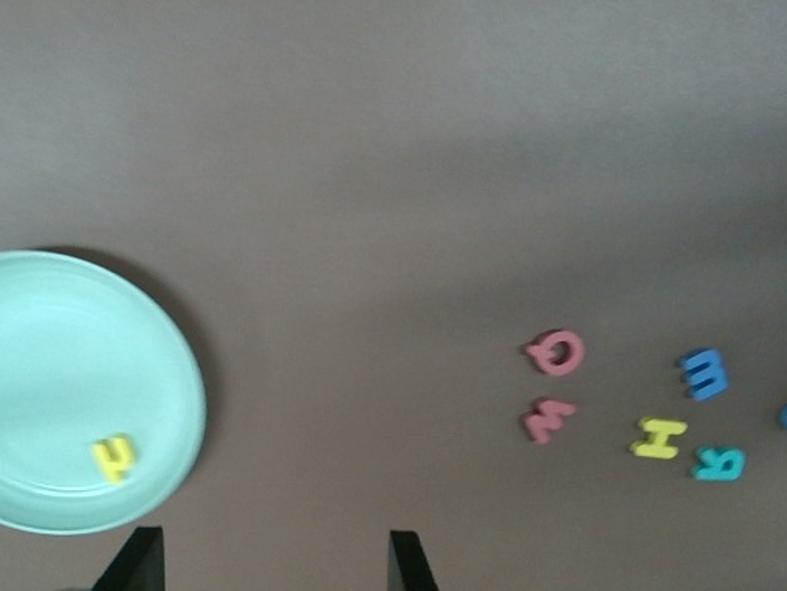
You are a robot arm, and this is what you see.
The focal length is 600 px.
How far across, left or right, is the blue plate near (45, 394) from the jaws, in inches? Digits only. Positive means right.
-6.8
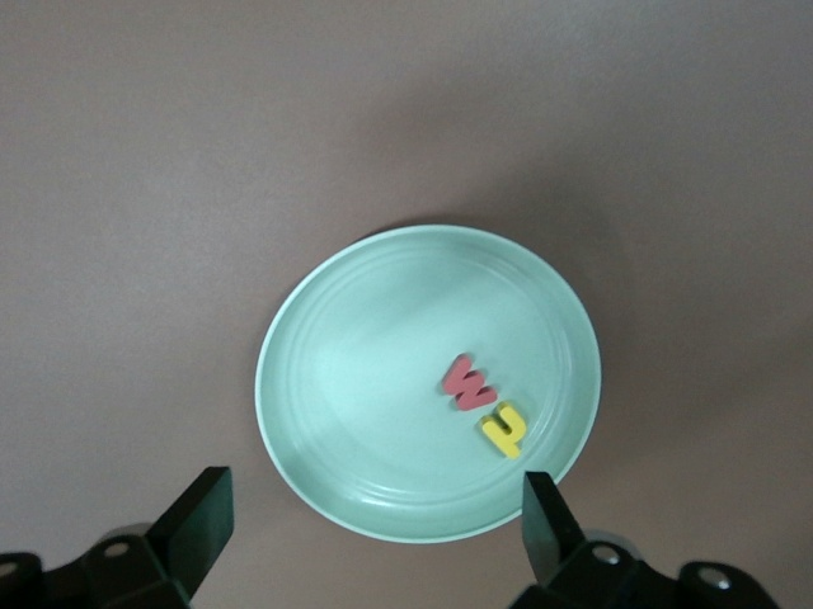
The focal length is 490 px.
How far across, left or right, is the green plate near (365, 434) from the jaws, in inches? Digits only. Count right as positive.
-0.7
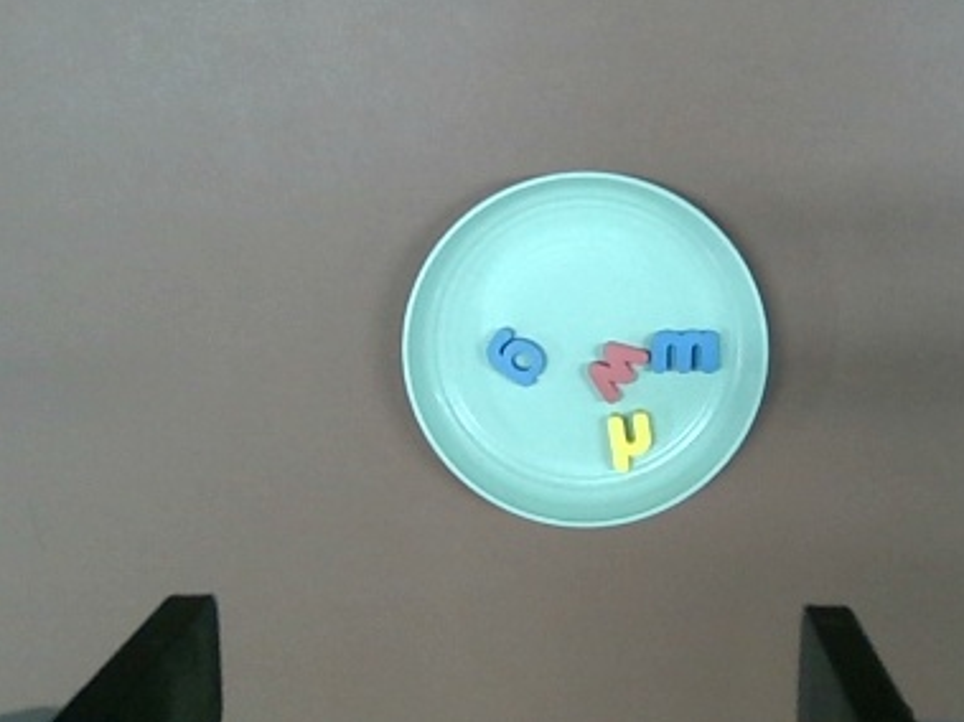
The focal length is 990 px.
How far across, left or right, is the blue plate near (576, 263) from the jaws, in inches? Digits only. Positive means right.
+0.4
